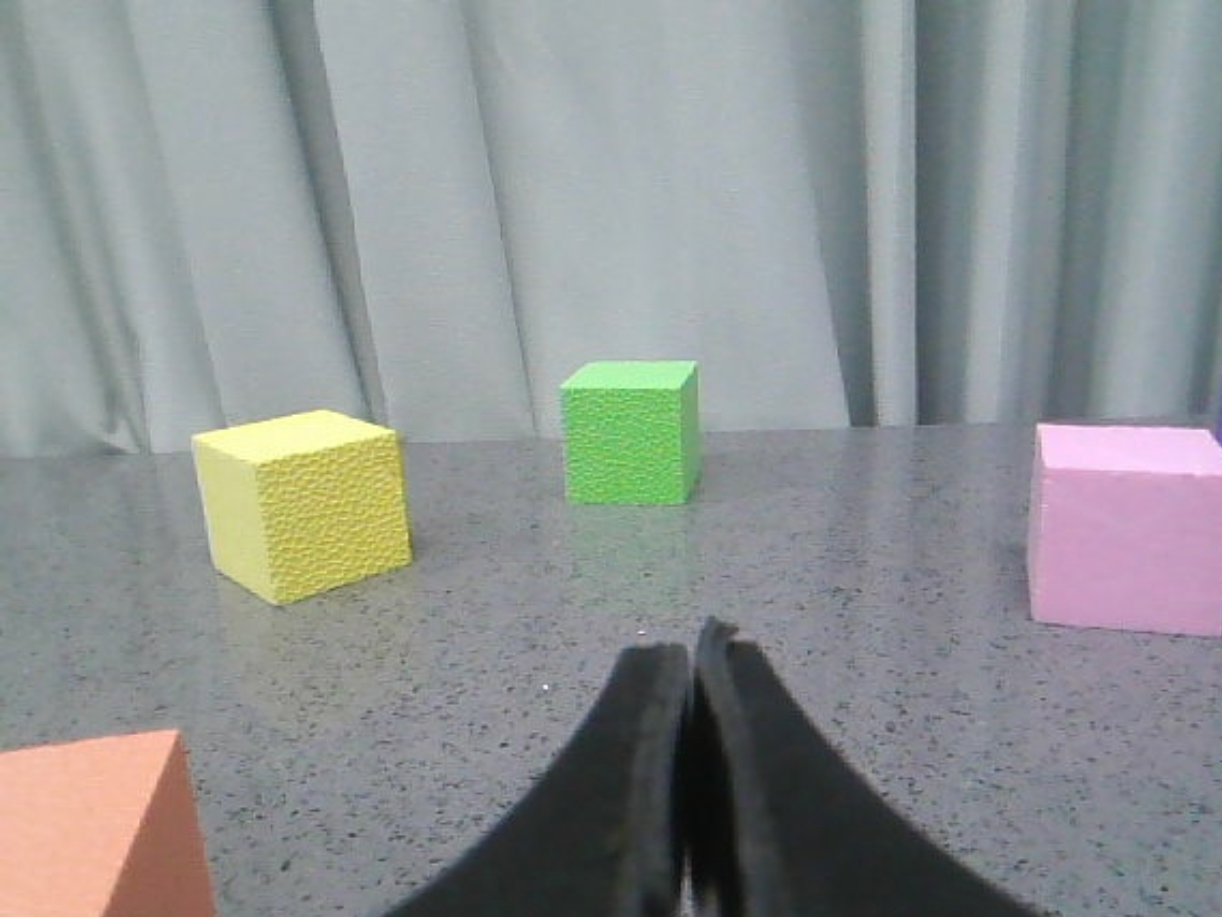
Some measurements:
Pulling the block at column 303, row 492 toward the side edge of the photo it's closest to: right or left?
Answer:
left
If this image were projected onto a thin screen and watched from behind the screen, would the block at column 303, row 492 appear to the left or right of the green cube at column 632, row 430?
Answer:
right
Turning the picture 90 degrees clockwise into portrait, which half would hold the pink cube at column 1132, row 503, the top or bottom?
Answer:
bottom
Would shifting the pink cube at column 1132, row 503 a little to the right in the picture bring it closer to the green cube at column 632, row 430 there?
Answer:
no
